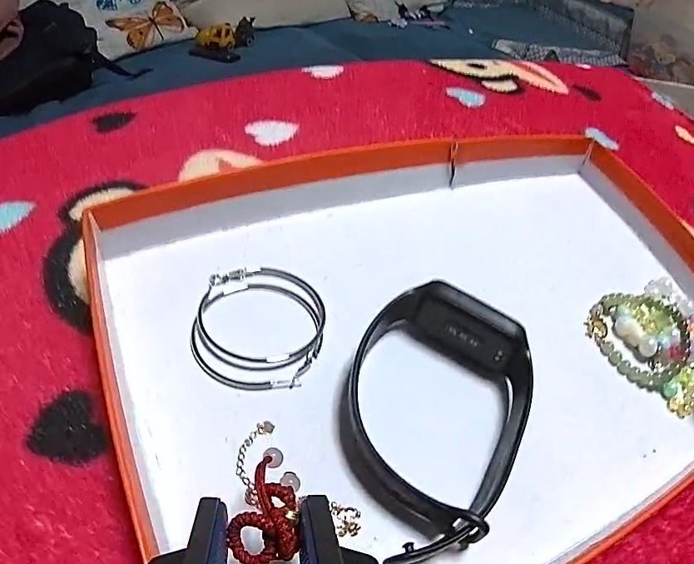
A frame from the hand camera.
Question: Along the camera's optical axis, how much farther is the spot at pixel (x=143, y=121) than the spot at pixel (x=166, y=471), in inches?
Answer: 6.5

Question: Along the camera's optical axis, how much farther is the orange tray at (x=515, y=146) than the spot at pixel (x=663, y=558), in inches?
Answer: 5.1

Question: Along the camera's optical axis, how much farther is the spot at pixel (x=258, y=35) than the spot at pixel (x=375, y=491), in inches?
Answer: 48.7

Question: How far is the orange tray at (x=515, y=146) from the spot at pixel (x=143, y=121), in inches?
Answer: 9.2

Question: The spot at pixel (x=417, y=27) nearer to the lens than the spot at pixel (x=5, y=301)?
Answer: Nope

